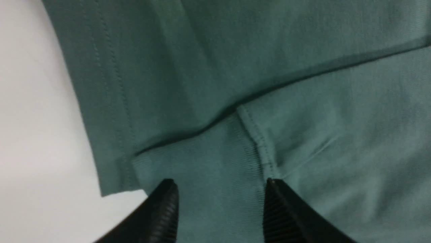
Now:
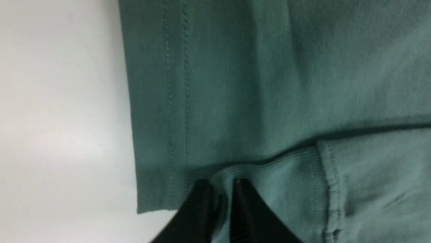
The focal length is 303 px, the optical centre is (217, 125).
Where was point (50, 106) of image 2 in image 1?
[14, 117]
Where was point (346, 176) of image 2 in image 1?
[268, 130]
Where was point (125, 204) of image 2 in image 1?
[97, 197]
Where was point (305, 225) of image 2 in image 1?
[248, 184]
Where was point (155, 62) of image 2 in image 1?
[86, 60]
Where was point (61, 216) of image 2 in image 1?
[46, 219]
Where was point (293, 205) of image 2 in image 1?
[232, 167]
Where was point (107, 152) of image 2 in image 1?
[70, 150]
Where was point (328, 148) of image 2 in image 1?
[245, 110]
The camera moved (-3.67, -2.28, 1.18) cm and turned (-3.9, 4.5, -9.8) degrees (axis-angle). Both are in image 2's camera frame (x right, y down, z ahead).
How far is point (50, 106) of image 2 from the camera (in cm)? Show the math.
In image 1: (14, 117)
Lens distortion: small
With the camera's turn undone = (14, 117) rotated by (3.9, -4.5, 9.8) degrees = (-18, 56)
Parallax in x = -18 - 50 = -68 px
Pixels from centre = -18 - 217 = -235 px
Depth = (focal length × move right - pixels from centre × move ahead) / parallax = (303 × (-3.67) - (-235) × 1.18) / (-68) = (-1112.01 - (-277.3)) / (-68) = -834.71 / (-68) = 12.3 cm
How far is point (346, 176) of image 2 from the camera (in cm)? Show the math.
In image 1: (268, 130)
Lens distortion: small
With the camera's turn undone = (268, 130) rotated by (3.9, -4.5, 9.8) degrees = (244, 116)
Parallax in x = 244 - 346 = -102 px
Pixels from centre = 244 - 217 = 27 px
Depth = (focal length × move right - pixels from centre × move ahead) / parallax = (303 × (-3.67) - 27 × 1.18) / (-102) = (-1112.01 - 31.86) / (-102) = -1143.87 / (-102) = 11.2 cm
